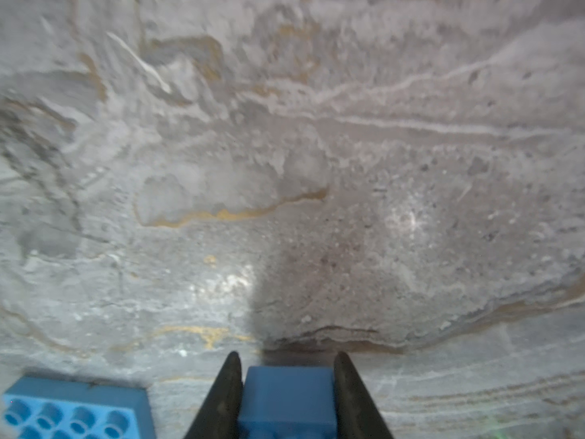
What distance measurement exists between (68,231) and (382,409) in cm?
14.5

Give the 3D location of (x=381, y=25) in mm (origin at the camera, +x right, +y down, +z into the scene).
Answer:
(24, -50, 74)

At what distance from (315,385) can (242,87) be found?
8.9 centimetres

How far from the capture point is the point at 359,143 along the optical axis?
84mm

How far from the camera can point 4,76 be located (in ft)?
0.293

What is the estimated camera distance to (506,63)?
0.242ft

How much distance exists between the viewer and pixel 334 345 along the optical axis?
10.8 centimetres

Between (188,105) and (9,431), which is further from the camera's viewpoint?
(9,431)

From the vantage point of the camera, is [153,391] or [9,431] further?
[9,431]

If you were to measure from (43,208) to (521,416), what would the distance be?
20.3 centimetres

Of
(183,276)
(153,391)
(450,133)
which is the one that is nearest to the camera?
(450,133)

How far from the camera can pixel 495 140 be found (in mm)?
80

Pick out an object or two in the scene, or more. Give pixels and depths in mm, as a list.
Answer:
- light blue lego (287, 399): 79 mm

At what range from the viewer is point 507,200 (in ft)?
0.278

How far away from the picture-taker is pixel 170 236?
0.101m

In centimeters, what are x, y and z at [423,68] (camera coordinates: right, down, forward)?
(3.7, -4.0, 7.6)

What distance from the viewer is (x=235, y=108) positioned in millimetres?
85

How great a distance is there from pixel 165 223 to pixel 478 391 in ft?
0.445
